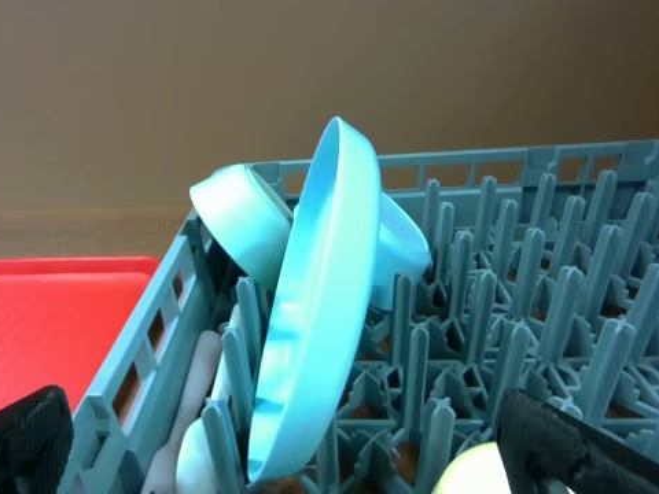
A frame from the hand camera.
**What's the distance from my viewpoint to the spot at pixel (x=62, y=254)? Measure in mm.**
~521 millimetres

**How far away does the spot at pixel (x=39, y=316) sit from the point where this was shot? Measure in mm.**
~409 millimetres

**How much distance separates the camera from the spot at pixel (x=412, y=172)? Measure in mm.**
~470 millimetres

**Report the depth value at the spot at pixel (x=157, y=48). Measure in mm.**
~532 millimetres

